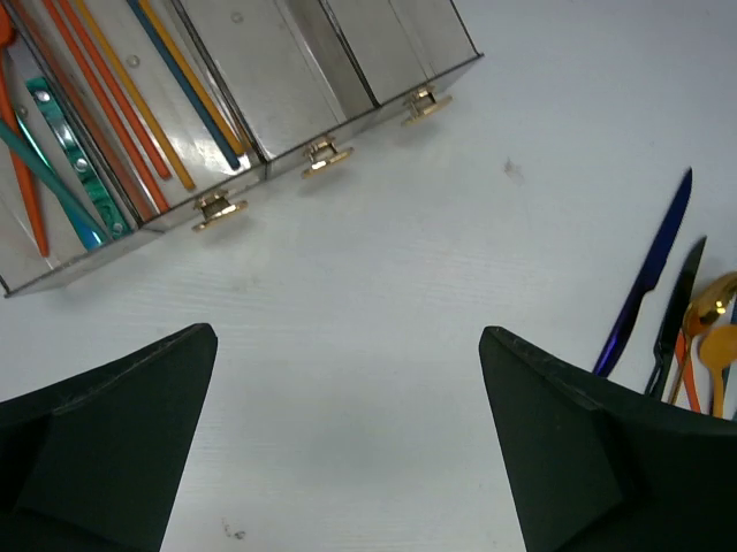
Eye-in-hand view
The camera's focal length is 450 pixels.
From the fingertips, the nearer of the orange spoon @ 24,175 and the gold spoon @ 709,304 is the orange spoon.
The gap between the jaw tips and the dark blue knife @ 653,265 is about 36.1 centimeters.
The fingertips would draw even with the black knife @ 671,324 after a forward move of 14.5 centimeters.
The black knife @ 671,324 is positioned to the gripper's right.
